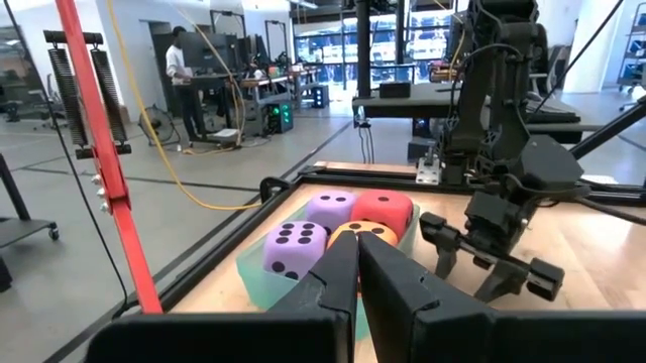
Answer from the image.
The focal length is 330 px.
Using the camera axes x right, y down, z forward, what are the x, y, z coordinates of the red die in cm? (7.8, 3.1, 45.1)
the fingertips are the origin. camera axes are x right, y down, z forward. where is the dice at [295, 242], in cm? (-4.8, 5.4, 30.1)
